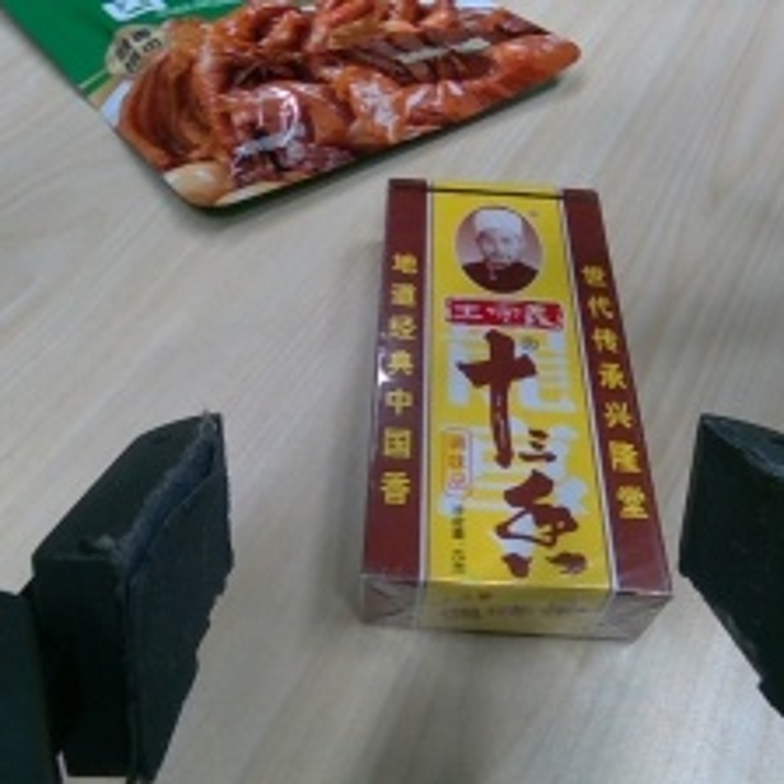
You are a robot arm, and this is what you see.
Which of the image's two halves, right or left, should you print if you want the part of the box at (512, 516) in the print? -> Right
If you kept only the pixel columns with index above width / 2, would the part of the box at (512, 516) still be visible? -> Yes
